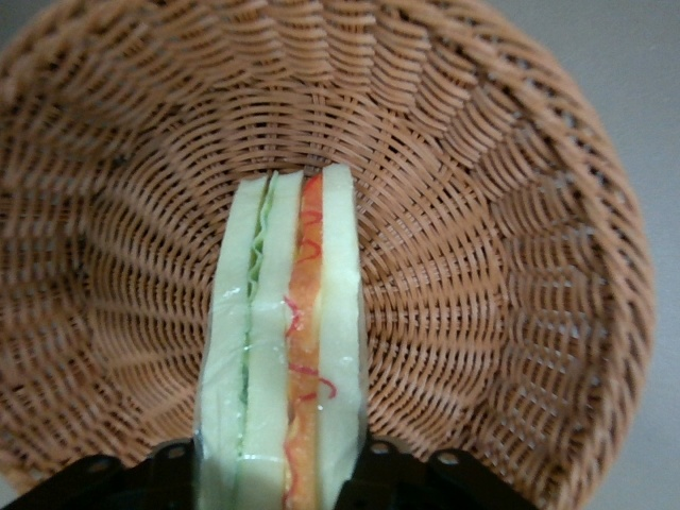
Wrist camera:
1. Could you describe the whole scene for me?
A round, brown woven basket sits on a plain grey surface and fills most of the view. In front of it, two black gripper fingers are on either side of a sandwich in clear wrapping, with pale bread, a green leafy layer and an orange-red filling. Nothing else can be seen inside the basket.
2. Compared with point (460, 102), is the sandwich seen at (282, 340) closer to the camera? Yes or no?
Yes
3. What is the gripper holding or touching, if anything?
A wrapped sandwich
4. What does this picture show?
A black gripper has a layered sandwich in clear wrapping between its fingers, above a round brown woven basket.
